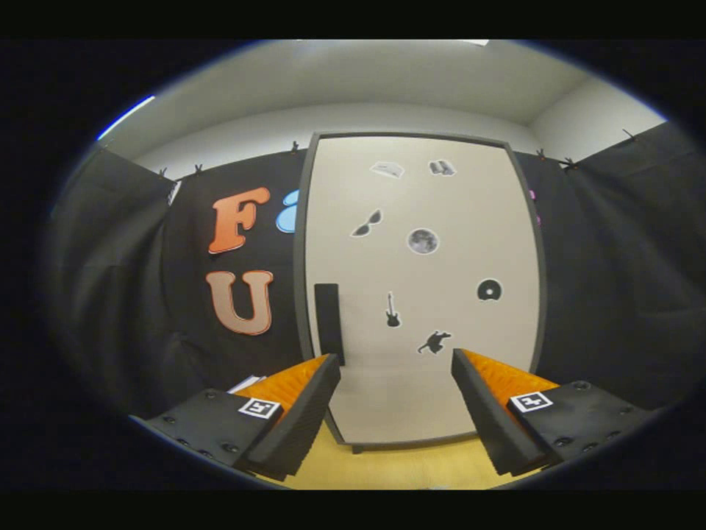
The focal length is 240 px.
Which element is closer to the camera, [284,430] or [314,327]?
[284,430]

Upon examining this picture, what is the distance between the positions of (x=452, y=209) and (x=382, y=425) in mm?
465

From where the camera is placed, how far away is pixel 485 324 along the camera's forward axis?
1.084 ft

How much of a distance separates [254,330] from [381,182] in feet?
2.538

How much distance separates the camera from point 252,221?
0.927m

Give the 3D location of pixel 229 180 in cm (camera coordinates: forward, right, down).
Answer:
(99.6, -61.4, -46.5)

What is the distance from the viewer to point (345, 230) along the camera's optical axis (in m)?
0.365

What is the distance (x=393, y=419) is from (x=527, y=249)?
1.418ft

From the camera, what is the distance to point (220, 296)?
34.53 inches

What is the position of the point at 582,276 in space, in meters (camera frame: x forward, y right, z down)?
(0.739, 1.050, 0.047)

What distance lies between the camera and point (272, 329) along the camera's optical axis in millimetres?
837

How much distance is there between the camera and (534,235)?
340 millimetres

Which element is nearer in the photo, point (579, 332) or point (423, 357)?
point (423, 357)

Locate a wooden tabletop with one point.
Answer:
(394, 467)

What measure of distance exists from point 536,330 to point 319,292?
0.376 meters

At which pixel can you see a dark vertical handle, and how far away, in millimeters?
(329,322), 329 millimeters

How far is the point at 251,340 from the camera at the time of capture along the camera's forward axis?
0.839 m

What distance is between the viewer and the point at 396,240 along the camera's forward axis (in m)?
0.358

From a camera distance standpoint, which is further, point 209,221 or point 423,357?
point 209,221
